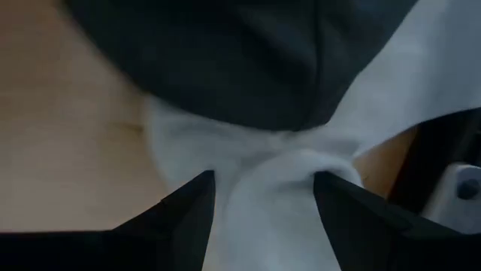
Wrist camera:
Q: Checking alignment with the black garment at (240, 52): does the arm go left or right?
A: Left.
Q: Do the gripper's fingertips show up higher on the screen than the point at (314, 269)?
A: Yes.
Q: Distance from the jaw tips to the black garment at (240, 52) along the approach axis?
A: Approx. 0.008 m.
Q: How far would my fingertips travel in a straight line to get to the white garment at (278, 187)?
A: Approx. 0.009 m.
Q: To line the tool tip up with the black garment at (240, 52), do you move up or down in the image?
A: Up.
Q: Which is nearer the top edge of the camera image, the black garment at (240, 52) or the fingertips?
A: The black garment at (240, 52).
